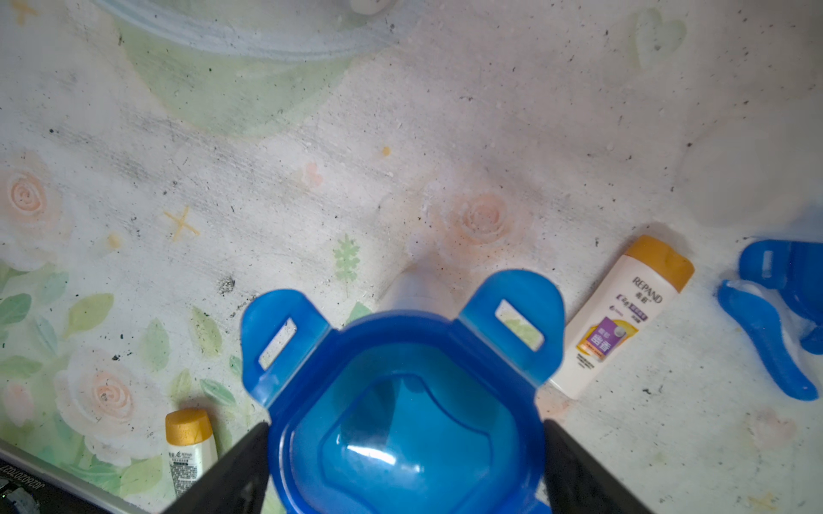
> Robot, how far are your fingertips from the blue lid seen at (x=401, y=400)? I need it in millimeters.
It's 18 mm.
